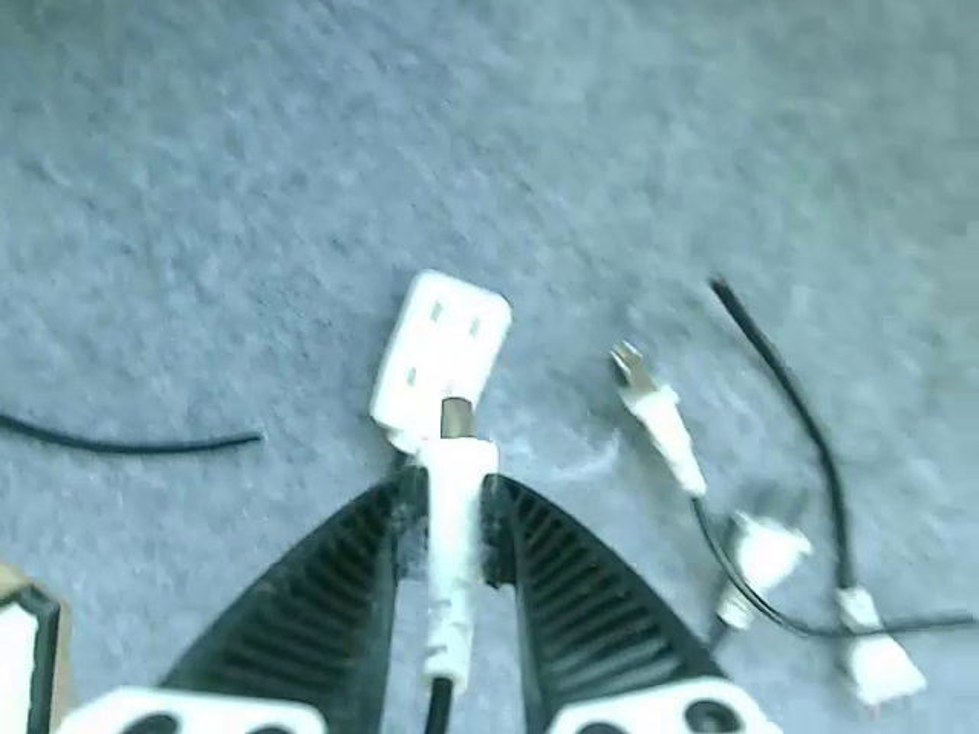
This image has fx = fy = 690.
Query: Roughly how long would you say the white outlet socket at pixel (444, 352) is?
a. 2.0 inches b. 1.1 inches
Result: a
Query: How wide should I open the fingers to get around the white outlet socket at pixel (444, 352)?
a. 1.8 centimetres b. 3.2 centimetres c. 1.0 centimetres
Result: b
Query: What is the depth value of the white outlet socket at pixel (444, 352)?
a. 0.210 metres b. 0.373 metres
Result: a
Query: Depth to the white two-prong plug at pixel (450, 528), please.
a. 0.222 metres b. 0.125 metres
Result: b
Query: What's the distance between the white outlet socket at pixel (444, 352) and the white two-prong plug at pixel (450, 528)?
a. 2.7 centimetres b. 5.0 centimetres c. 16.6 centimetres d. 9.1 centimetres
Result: d
